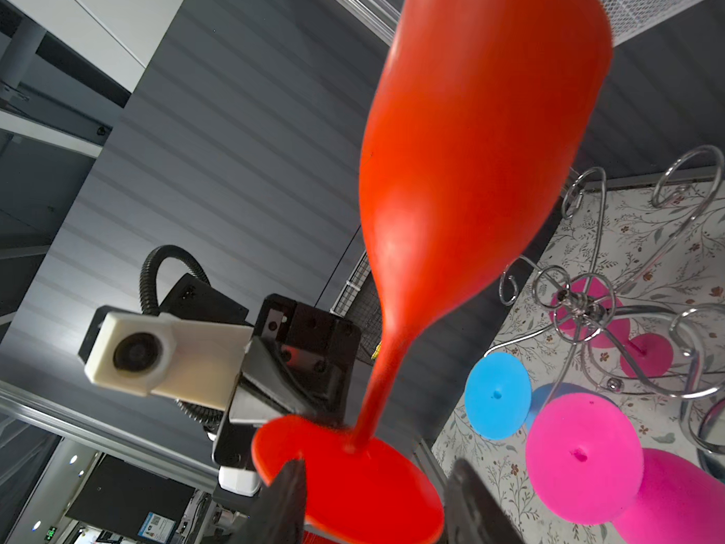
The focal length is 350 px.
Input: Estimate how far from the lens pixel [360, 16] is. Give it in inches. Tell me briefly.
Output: Maybe 29.8 inches.
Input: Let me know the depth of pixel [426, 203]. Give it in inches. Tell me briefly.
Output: Its depth is about 4.2 inches.
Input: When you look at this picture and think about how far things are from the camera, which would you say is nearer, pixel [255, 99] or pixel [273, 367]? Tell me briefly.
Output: Pixel [273, 367] is closest.
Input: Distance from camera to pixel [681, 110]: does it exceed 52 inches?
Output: no
